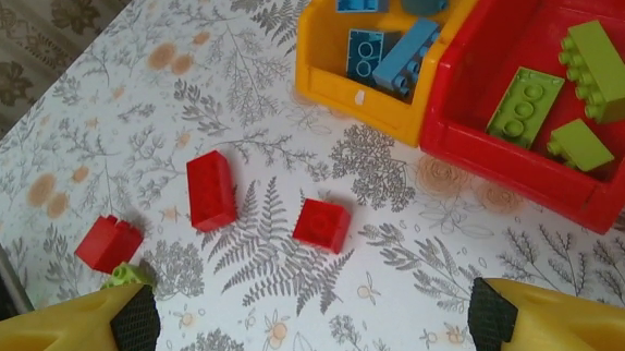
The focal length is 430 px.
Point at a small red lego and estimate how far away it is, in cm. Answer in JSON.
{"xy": [112, 240], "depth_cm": 36.1}
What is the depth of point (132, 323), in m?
0.082
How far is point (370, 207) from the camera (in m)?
0.321
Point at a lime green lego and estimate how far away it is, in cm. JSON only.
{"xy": [605, 85], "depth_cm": 26.5}
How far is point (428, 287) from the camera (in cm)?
28.0
